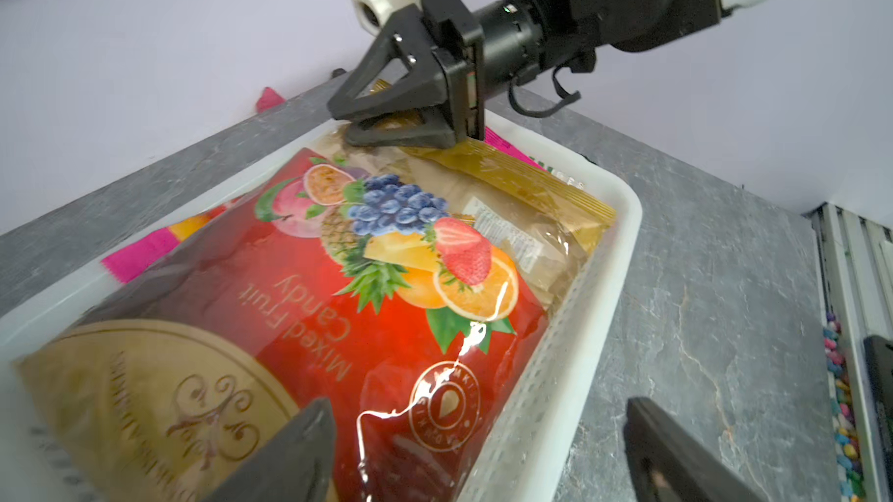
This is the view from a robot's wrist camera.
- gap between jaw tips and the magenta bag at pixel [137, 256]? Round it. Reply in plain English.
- 0.22 metres away.
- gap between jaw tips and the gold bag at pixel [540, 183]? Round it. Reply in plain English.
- 0.17 metres away.
